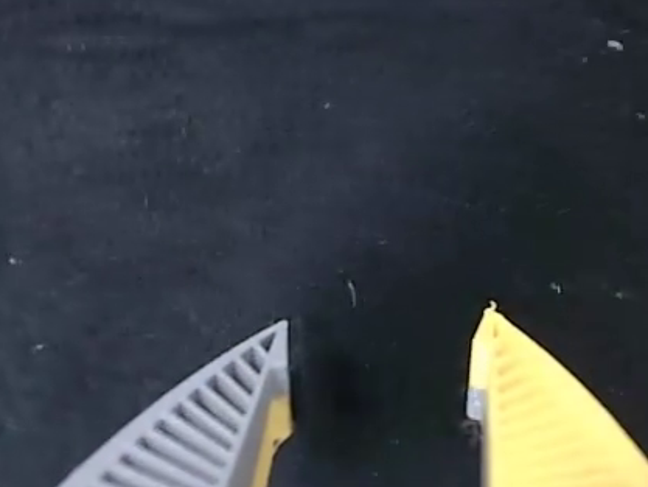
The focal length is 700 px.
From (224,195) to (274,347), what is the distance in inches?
1.49

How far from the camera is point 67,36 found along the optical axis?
0.14 metres

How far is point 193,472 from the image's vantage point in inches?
3.61

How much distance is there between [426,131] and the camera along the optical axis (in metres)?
0.14

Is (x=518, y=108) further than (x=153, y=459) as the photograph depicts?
Yes

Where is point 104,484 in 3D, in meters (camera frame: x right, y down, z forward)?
(-0.027, 0.030, 0.089)

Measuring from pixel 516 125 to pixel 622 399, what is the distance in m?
0.06

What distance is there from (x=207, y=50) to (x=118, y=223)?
0.04 metres

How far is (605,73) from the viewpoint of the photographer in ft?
0.46

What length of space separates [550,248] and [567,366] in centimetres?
2.4

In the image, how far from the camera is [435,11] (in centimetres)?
14.3

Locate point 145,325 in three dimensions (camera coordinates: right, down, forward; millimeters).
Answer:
(-35, 16, 142)

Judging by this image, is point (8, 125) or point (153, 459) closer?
point (153, 459)

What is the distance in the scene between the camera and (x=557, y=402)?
0.10 metres

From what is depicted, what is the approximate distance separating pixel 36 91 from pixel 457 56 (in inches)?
3.35

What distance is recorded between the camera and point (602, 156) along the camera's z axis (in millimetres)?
141

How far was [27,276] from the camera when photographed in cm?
14.3

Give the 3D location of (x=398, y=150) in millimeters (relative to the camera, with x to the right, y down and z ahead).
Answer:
(15, -19, 142)

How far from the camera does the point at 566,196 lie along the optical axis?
0.462ft

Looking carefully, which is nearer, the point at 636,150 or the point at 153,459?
the point at 153,459

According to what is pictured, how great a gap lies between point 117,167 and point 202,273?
27mm
